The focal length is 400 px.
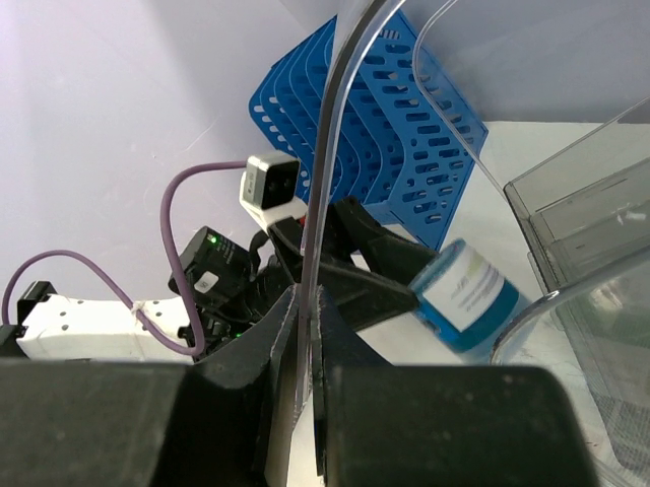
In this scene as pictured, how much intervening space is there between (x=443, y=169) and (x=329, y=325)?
57.2cm

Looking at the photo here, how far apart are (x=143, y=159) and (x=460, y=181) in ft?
2.02

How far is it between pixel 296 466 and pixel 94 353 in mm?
327

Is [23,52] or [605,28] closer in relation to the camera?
[605,28]

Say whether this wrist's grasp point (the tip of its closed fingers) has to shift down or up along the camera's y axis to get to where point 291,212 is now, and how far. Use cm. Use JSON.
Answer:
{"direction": "up", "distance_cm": 4.8}

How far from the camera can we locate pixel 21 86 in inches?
26.90

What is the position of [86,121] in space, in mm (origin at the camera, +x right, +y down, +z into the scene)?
(-450, -242, 742)

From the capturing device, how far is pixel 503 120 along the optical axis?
2.278 feet

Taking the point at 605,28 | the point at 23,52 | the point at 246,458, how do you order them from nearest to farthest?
the point at 246,458, the point at 605,28, the point at 23,52

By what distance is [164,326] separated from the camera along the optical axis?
40.8 cm

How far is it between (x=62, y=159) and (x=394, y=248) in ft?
2.32

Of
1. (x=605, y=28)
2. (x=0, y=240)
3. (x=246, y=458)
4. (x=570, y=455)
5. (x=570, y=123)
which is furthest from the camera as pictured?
(x=0, y=240)

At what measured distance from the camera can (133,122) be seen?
777 mm

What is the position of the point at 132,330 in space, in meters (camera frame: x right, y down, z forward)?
(-0.199, 0.083, 0.408)

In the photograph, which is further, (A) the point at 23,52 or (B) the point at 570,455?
(A) the point at 23,52

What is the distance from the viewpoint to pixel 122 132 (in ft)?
2.54

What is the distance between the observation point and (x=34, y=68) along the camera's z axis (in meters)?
0.69

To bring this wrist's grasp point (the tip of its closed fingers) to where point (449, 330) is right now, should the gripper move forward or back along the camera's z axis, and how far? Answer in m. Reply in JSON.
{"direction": "forward", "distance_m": 0.117}

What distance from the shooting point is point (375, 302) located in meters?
0.28

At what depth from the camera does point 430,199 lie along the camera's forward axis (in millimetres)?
603

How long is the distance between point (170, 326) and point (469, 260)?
30.1cm

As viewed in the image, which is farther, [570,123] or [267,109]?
[267,109]

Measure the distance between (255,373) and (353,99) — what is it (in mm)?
575

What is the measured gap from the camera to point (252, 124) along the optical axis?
87.1cm

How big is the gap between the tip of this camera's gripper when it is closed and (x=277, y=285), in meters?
0.19

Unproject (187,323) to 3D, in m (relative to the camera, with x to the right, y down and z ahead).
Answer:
(-0.142, 0.076, 0.408)

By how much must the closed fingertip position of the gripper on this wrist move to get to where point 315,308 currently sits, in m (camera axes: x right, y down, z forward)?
(0.003, 0.001, -0.032)
